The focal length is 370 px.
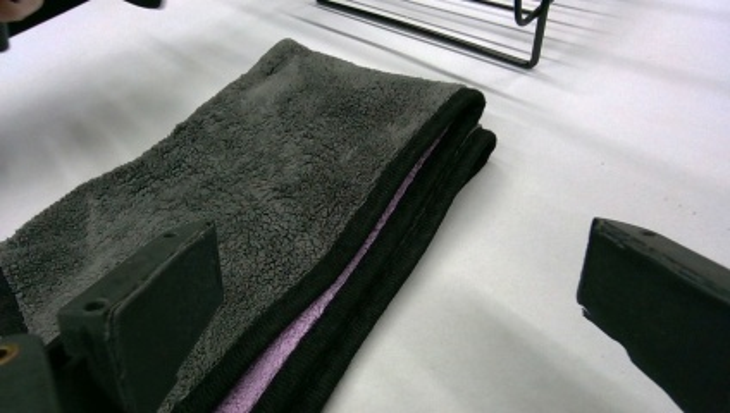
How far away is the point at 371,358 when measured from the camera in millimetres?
135

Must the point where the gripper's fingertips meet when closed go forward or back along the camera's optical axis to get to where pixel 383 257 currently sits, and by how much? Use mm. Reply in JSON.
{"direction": "forward", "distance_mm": 32}

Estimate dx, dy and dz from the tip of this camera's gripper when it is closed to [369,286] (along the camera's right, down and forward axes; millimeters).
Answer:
(-7, 22, 29)

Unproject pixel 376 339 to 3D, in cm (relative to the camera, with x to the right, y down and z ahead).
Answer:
(0.5, 4.9, 13.8)

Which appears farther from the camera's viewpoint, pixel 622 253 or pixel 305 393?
pixel 305 393

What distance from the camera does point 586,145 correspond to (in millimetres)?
171

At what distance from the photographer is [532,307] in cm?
13.4

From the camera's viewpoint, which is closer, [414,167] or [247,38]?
[414,167]

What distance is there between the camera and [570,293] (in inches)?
5.29

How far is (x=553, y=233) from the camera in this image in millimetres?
149

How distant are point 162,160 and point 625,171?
21.9 cm

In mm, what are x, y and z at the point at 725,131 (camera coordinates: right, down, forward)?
(157, -33, 161)

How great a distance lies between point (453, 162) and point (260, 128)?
0.099 m

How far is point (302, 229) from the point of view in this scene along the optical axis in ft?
0.485

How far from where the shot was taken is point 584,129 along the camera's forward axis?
0.177 m

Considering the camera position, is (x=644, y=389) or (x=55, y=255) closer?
(x=644, y=389)

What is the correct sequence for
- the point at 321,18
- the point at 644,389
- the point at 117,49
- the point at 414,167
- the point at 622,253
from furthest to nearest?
the point at 117,49
the point at 321,18
the point at 414,167
the point at 644,389
the point at 622,253

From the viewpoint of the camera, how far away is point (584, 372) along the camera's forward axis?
0.119 metres

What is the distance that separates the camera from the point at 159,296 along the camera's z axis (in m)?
0.066

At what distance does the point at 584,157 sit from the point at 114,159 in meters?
0.270

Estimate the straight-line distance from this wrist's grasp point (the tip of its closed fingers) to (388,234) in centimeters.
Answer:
3.5

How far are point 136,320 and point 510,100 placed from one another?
0.640ft

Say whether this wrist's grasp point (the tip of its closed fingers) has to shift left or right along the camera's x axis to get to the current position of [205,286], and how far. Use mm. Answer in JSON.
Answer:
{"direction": "left", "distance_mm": 44}

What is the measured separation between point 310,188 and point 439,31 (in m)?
0.162

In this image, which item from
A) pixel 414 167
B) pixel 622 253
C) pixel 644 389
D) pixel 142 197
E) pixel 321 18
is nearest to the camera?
pixel 622 253

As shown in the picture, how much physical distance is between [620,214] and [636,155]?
34 millimetres

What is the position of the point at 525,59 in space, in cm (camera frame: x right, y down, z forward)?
(9.5, -8.6, 21.6)
